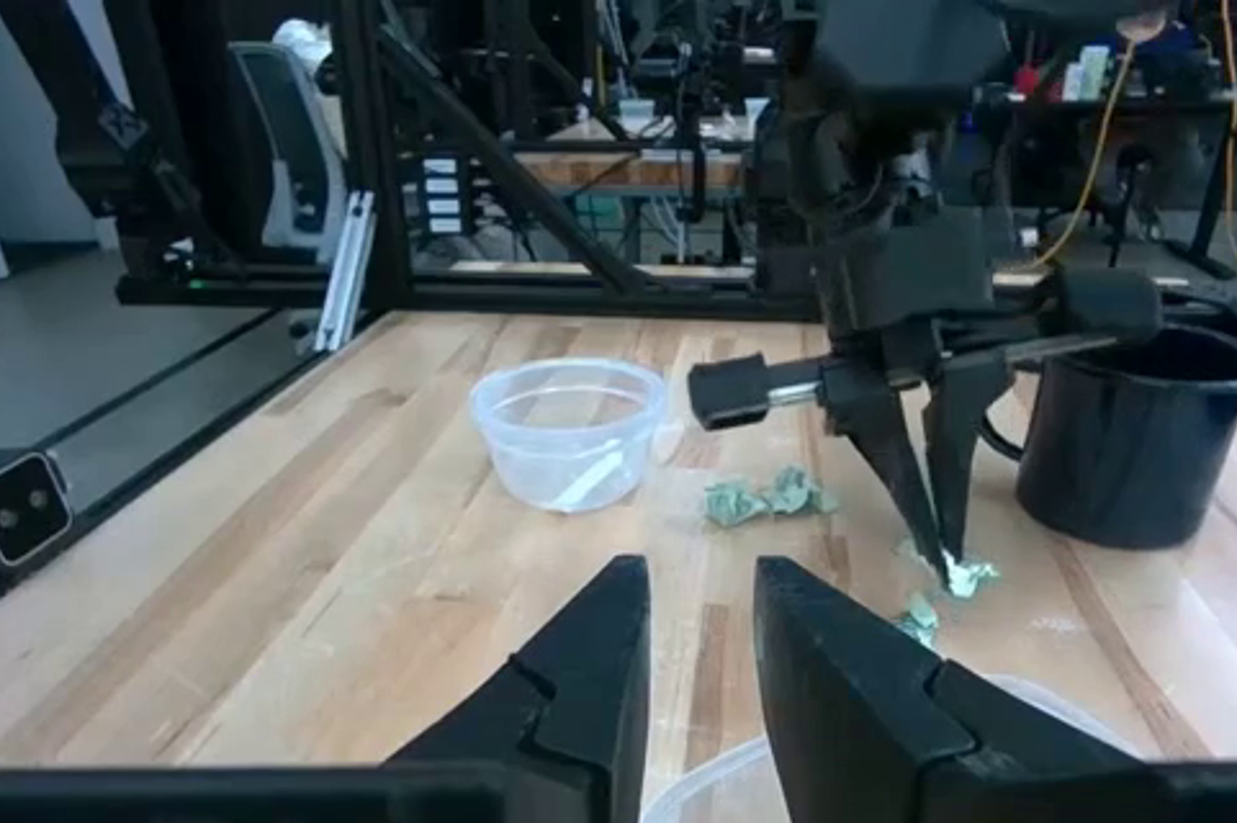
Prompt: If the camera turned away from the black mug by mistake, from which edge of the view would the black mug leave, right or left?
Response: Right

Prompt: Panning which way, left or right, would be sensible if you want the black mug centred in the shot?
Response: Right

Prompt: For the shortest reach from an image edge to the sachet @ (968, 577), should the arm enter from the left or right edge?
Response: Right

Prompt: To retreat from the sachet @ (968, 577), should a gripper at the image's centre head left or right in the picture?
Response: Left

